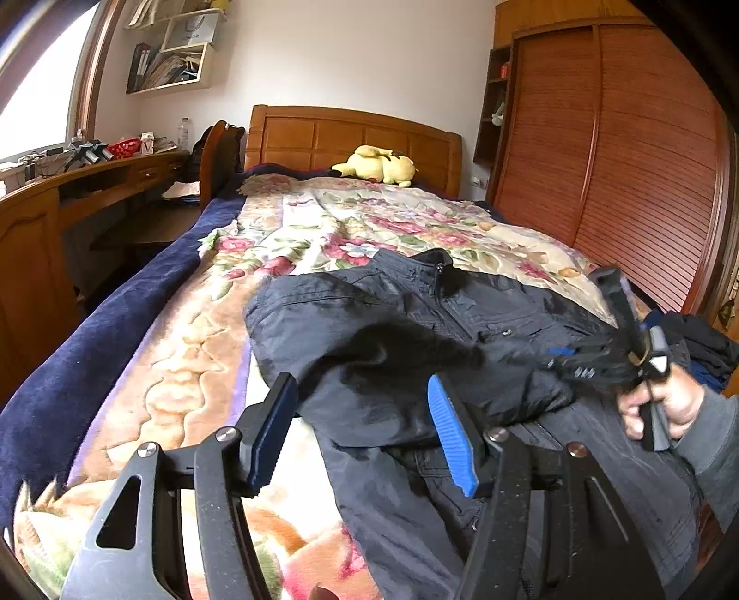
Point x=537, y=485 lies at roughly 0.061m from the camera.
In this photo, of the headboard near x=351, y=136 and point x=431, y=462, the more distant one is the headboard near x=351, y=136.
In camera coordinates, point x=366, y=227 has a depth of 0.838m.
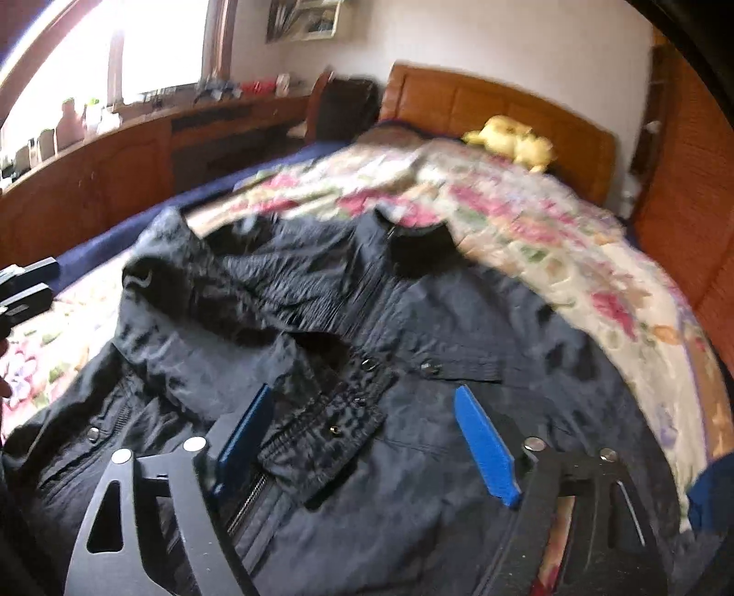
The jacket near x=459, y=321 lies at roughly 0.318m from the camera.
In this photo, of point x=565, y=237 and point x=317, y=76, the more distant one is point x=317, y=76.
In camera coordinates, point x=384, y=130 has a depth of 1.281m.
